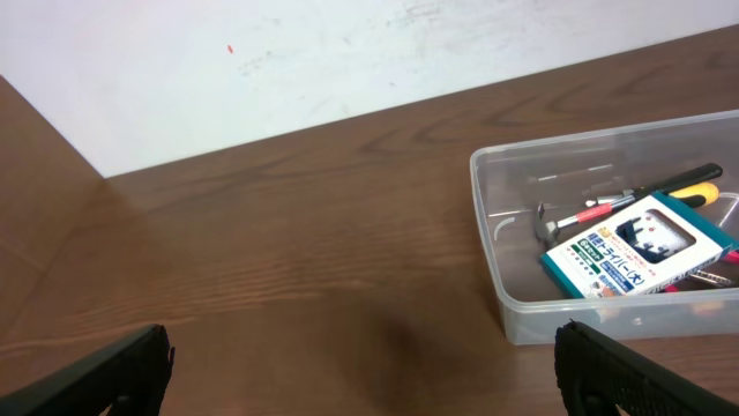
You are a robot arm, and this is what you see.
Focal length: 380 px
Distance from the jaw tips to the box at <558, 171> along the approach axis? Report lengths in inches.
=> About 12.2 inches
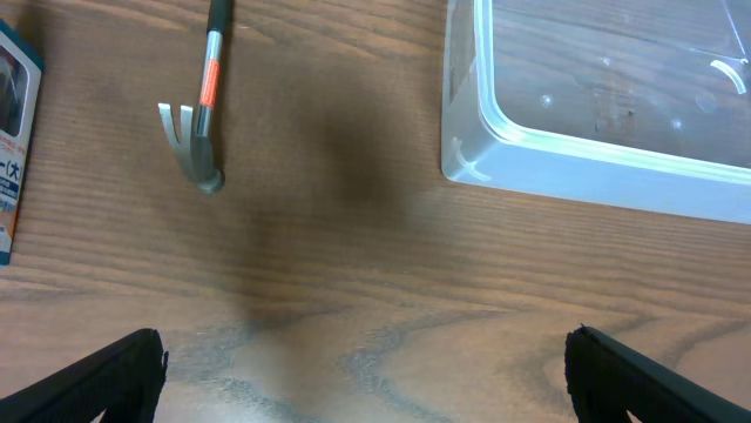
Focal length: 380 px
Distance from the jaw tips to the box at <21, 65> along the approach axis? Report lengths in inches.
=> About 6.7 inches
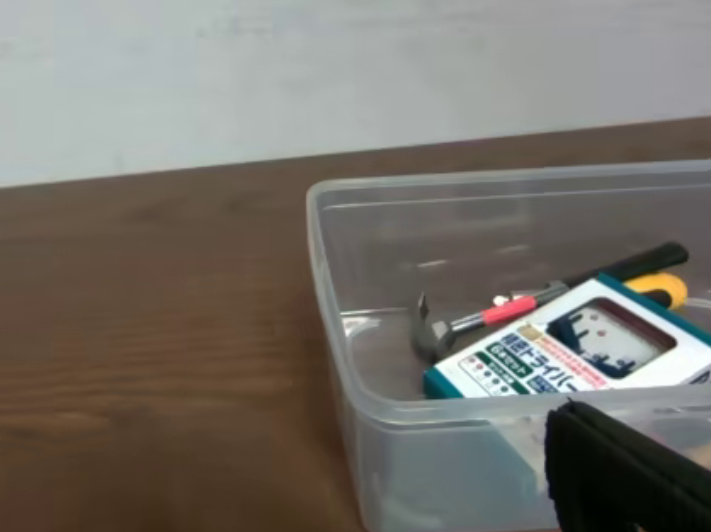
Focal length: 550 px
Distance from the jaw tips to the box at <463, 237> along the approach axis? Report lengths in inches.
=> About 9.9 inches
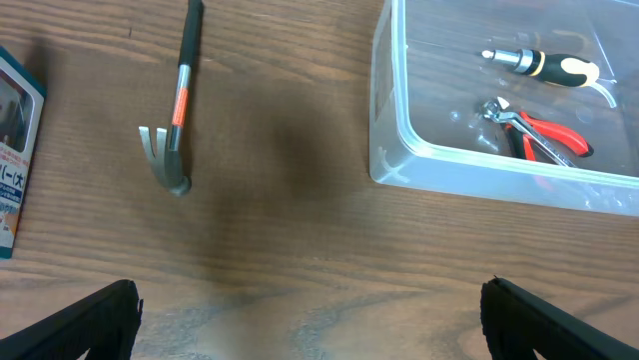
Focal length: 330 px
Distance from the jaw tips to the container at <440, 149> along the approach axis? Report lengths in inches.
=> About 4.1 inches
